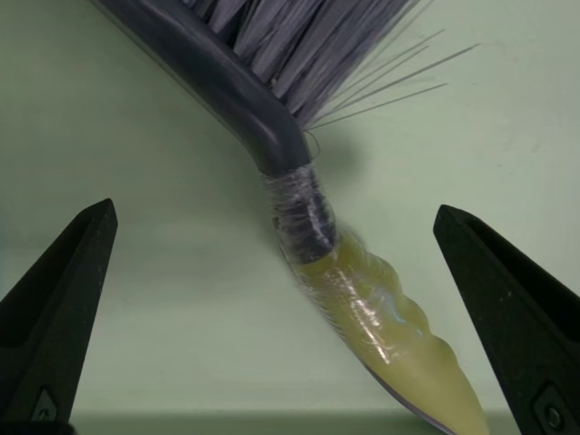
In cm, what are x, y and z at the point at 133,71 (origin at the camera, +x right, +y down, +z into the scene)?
(-5.3, -4.9, 14.0)

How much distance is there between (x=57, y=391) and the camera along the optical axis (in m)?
0.08

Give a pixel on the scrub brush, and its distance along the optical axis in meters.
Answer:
(381, 319), 0.148 meters

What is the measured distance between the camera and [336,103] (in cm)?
15.7

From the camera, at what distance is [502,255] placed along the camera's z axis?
0.10m

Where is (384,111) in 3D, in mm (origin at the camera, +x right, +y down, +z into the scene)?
(33, -38, 161)

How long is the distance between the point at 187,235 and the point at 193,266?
0.49 inches

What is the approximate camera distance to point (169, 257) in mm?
156

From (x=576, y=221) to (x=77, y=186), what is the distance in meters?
0.20

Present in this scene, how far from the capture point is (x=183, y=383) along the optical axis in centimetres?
16.9

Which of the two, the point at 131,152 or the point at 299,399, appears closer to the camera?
the point at 131,152

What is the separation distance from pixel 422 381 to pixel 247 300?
0.230 ft

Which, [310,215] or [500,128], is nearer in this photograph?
[310,215]

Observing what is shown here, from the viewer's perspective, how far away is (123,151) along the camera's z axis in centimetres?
14.5

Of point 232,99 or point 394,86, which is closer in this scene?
point 232,99

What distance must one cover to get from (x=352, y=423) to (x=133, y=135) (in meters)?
0.15

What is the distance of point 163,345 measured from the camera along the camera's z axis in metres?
0.16

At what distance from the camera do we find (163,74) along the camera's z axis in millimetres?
142
